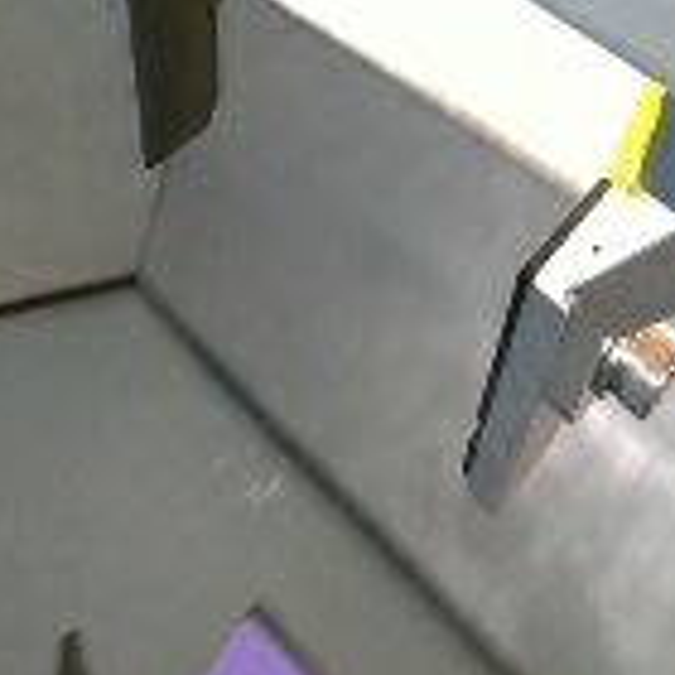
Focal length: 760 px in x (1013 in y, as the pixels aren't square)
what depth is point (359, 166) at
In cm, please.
53.1 centimeters

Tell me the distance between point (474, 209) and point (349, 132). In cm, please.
10.3 centimeters

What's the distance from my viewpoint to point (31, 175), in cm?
48.7 centimeters

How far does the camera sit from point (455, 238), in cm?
49.1 centimeters

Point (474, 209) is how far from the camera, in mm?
496 millimeters

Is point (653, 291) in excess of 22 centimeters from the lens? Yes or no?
no

